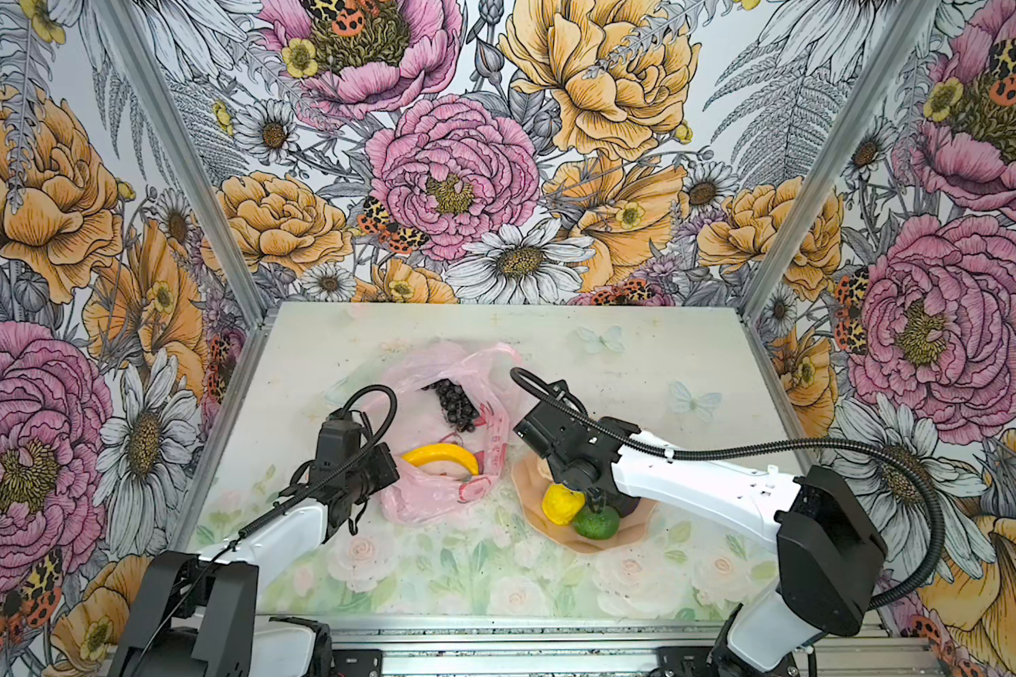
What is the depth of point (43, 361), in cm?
66.7
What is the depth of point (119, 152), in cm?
80.4
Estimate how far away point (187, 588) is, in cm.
47.8
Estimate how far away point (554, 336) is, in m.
1.22
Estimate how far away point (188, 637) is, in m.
0.44
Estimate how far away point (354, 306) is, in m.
1.26
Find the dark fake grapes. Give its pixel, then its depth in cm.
(460, 411), 102.0 cm
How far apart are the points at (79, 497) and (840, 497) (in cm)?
92.8
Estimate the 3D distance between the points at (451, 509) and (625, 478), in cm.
42.7
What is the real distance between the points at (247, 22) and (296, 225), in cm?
37.6
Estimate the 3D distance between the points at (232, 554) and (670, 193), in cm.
97.2
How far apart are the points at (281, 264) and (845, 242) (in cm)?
115.2
